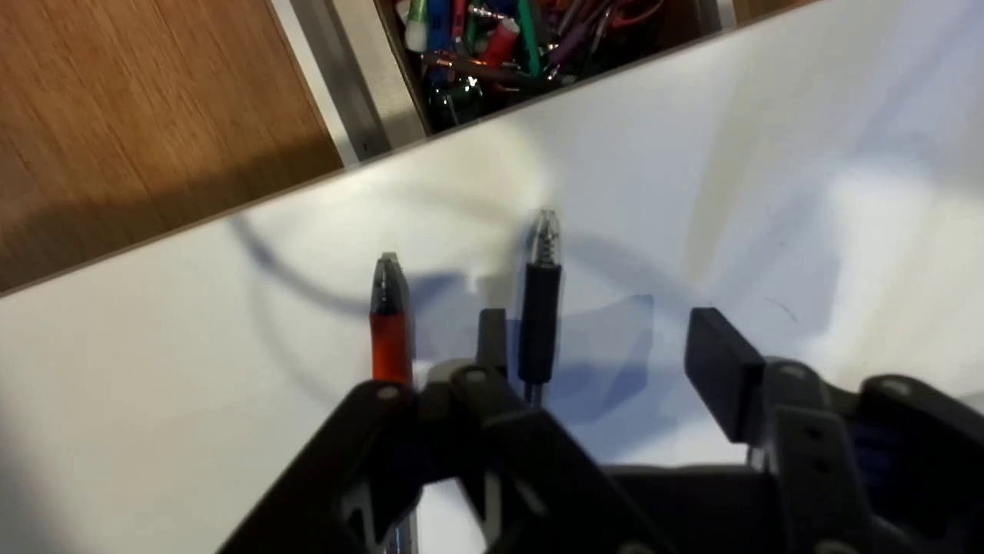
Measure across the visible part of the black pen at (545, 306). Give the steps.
True span ≈ 1.1 cm
Edges: (522, 305), (559, 308)
Span in pixels = √((559 − 522)² + (308 − 305)²) = 37 px
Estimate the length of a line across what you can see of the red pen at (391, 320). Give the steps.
True span ≈ 1.2 cm
Edges: (370, 322), (411, 320)
Span in pixels = √((411 − 370)² + (322 − 320)²) = 41 px
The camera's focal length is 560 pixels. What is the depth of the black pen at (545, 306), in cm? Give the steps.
Distance = focal length × true span / span in pixels = 560 × 1.1 / 37 = 16.6 cm
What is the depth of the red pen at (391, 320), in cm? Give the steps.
Distance = focal length × true span / span in pixels = 560 × 1.2 / 41 = 16.4 cm
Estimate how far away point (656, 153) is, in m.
0.169
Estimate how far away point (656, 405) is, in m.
0.194
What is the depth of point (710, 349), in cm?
15.2
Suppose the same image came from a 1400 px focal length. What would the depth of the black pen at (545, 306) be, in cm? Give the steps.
Distance = focal length × true span / span in pixels = 1400 × 1.1 / 37 = 41.6 cm
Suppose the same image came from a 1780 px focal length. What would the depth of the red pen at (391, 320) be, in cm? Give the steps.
Distance = focal length × true span / span in pixels = 1780 × 1.2 / 41 = 52.1 cm
